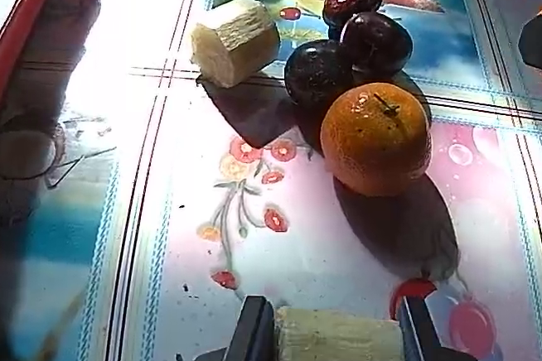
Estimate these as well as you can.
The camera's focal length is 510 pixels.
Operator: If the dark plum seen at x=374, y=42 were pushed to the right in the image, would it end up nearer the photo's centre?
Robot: No.
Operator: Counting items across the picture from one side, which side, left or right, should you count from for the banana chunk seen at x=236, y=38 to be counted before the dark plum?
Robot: Left.
